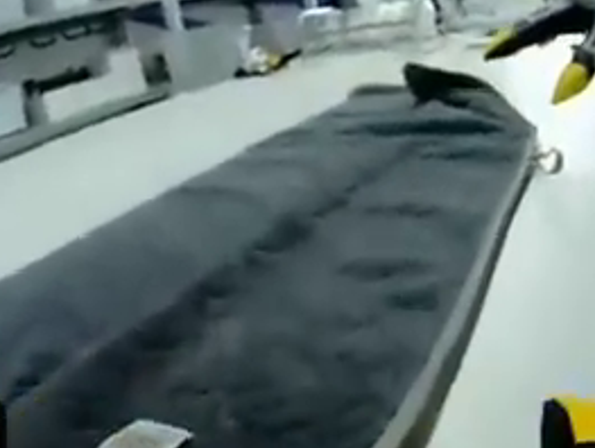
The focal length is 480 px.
- Distance of the towel at (261,279) from the lens? Use a full sentence.
- The towel at (261,279) sits 10.8 inches from the camera.
- Which is farther away in this picture, the spot at (564,186) or the table at (532,403)? Use a full sentence.
- When the spot at (564,186) and the table at (532,403) are compared by camera distance, the farther is the spot at (564,186).
- From where this photo was taken, how far away is the spot at (211,419)? Use a full sentence.
- The camera is separated from the spot at (211,419) by 6.9 inches.
- I'd like the distance from the camera to the spot at (145,125). Use a full sentence.
- The spot at (145,125) has a depth from the camera of 38.9 inches.
- Which is the closer of the two, the spot at (514,173) or the spot at (437,365)? Use a full sentence.
- Of the spot at (514,173) and the spot at (437,365), the shallower in depth is the spot at (437,365).
- What depth would a depth sensor at the camera report for the spot at (446,342)? Use a full sentence.
- The z-distance from the camera to the spot at (446,342) is 7.5 inches.
